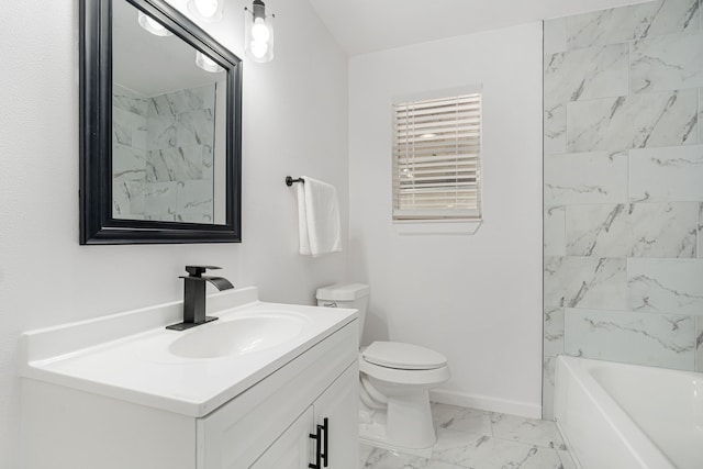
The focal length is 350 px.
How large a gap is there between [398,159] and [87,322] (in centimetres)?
200

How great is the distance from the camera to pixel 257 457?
73cm

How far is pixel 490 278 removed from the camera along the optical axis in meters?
2.18

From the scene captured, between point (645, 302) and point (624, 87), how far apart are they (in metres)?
1.20

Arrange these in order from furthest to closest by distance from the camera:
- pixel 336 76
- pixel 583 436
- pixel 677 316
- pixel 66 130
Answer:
pixel 336 76 > pixel 677 316 > pixel 583 436 > pixel 66 130

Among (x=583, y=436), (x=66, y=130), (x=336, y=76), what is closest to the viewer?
(x=66, y=130)

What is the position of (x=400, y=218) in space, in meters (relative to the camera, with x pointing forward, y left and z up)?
(2.40, -0.34, 0.11)

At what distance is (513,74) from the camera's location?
214 centimetres

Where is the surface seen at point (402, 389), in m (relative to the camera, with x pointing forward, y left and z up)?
(1.76, -0.26, -0.78)

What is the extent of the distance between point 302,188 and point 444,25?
4.60 ft

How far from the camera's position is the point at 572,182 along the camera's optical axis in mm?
2014

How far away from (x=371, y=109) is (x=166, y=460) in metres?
2.31

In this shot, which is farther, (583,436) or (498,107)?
(498,107)

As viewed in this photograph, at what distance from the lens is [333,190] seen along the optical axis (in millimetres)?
1949

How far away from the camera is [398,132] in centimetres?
243

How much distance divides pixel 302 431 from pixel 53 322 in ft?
2.13

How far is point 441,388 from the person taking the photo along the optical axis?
2.27 meters

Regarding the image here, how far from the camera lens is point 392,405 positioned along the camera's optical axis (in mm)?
1843

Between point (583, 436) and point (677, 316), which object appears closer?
point (583, 436)

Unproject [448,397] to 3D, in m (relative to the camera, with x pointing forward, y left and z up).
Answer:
(2.25, -0.63, -1.05)

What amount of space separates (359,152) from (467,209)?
2.79ft

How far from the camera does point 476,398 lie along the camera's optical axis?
7.20 ft
